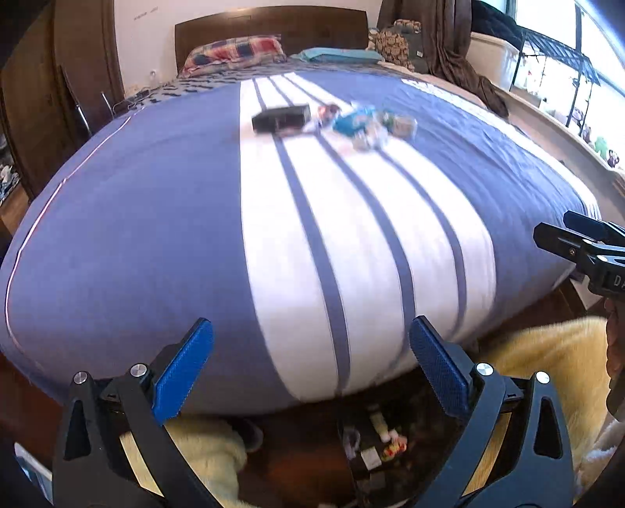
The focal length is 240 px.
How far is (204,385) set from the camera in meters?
0.151

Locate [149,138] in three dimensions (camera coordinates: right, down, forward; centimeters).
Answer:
(-30.3, -21.0, 33.3)

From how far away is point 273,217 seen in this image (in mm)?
175

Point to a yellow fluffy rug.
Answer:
(547, 360)

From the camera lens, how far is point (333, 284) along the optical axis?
0.486ft

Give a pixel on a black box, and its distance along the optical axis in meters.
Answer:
[282,118], 0.275 meters

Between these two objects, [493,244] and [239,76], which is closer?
[493,244]

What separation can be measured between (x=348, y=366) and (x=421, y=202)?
5.66 inches

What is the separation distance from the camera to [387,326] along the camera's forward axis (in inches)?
6.15

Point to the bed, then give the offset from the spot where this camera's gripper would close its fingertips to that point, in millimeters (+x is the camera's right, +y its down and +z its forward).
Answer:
(156, 242), offset (-124, -43, 33)

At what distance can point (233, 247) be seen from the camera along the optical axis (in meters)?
0.159

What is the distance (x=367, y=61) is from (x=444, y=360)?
1745 millimetres

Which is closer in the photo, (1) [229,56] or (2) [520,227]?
(2) [520,227]

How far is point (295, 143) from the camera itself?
0.263 meters

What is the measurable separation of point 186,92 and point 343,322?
41.79 inches

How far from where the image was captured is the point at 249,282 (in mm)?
147

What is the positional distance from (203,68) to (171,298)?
154.1 centimetres

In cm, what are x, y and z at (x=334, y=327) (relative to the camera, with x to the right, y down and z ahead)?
(1.4, 4.7, 14.8)

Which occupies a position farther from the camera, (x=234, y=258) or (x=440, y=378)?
(x=234, y=258)

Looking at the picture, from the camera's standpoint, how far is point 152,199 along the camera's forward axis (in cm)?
20.2
